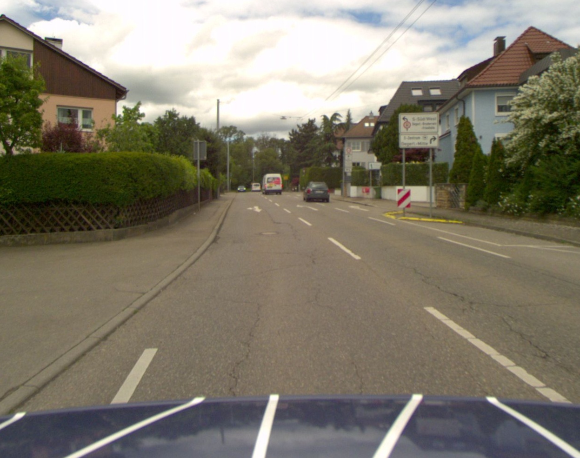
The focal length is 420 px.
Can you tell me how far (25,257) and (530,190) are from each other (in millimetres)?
15373

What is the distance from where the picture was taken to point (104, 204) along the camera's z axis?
10258 millimetres

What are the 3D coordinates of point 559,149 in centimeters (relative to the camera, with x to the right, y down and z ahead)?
(840, -255, 1336)

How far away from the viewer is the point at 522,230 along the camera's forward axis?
13373 millimetres

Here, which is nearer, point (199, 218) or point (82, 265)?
point (82, 265)

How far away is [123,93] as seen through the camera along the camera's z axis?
21730mm

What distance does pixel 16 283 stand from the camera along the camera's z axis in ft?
24.2

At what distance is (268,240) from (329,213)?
945 cm

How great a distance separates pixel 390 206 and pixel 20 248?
2017cm

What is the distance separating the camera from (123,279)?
727cm

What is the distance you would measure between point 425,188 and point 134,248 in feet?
74.8

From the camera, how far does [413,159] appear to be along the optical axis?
31.0 meters

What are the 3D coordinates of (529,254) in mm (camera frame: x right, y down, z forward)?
(5390, 518, 9920)

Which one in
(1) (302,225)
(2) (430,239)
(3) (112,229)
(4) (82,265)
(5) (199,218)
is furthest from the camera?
(5) (199,218)

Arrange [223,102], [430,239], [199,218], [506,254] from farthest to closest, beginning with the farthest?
[223,102]
[199,218]
[430,239]
[506,254]

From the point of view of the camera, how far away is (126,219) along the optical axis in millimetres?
10935

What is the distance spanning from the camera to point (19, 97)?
940cm

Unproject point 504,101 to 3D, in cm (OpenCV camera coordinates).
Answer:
(1415, -852, 2781)

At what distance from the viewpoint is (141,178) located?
1099 cm

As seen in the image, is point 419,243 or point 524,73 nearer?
point 419,243

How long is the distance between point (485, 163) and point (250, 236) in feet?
36.8

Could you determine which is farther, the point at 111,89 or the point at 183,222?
the point at 111,89

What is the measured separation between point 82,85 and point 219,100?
51.7 feet
